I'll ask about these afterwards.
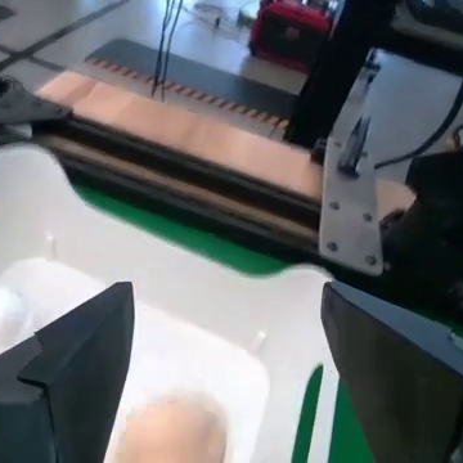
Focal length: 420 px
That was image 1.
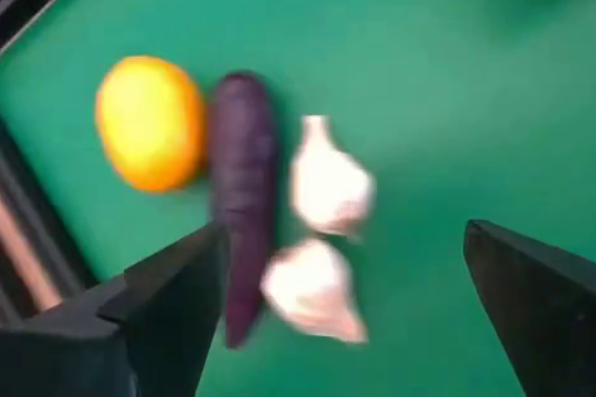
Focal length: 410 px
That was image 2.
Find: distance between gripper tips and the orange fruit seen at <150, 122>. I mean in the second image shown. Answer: 6.1 inches
